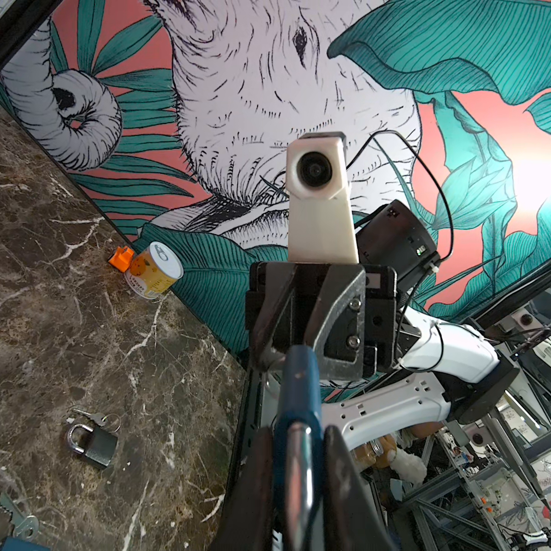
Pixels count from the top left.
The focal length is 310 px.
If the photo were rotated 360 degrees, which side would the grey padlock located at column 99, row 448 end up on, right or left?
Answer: Left.
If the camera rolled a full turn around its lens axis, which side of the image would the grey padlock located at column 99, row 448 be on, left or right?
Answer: Left.
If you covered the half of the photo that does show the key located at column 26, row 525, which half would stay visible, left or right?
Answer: Right.
